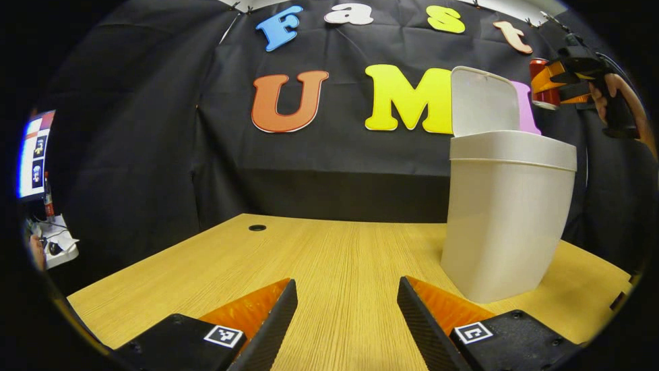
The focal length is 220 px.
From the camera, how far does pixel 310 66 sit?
71.5 centimetres

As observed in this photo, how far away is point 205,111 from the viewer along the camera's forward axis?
0.73 meters

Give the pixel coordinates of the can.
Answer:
(546, 98)

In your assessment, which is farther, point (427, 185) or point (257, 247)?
point (427, 185)

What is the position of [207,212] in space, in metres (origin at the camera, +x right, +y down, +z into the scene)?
(-0.511, 0.116, 0.787)

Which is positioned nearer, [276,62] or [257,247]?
[257,247]

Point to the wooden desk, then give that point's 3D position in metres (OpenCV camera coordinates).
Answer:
(337, 264), at (0.013, 0.170, 0.383)

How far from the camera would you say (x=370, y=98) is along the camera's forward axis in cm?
66.9

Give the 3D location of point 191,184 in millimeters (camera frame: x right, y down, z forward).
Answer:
(-567, -14, 750)

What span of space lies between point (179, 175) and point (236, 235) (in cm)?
42.8

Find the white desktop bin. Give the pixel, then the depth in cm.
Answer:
(505, 217), 19.6 cm

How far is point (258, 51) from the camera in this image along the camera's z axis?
73.6 centimetres

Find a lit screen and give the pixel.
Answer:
(32,153)

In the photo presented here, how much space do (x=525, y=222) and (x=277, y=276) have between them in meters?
0.38

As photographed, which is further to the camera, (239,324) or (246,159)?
(246,159)

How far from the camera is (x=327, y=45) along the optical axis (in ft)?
2.28

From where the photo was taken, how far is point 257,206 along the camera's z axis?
2.534 ft

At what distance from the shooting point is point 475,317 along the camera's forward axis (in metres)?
0.07

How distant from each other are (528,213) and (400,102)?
1.918 feet

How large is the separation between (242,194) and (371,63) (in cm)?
73.4

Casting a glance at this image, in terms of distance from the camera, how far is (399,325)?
20.1 cm
